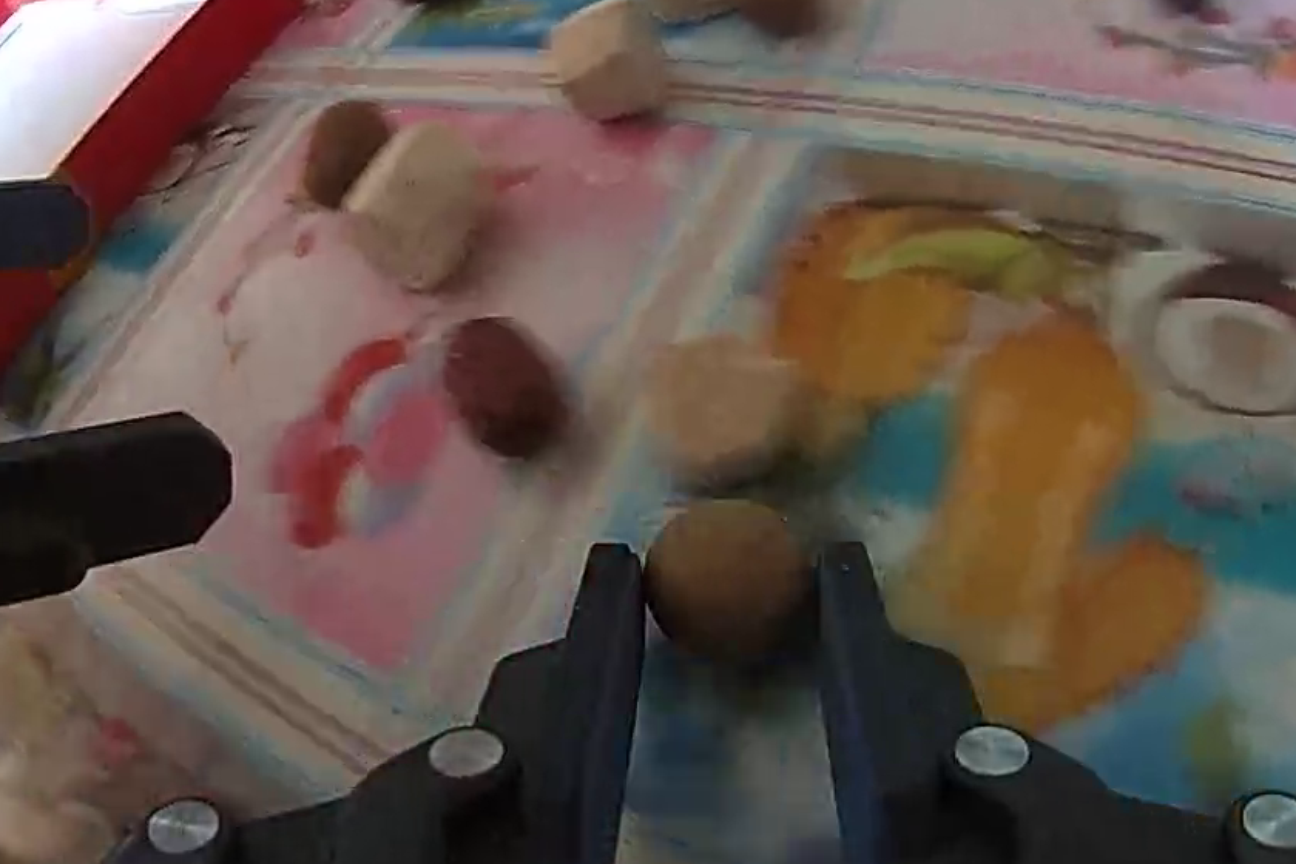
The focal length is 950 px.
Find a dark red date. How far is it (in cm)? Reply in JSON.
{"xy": [503, 383], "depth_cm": 14.7}
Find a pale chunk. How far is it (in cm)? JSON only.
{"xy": [732, 411], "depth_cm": 13.6}
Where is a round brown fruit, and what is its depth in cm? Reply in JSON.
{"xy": [727, 576], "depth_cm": 11.5}
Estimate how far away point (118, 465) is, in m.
0.097
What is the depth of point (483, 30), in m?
0.248
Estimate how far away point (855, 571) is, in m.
0.111
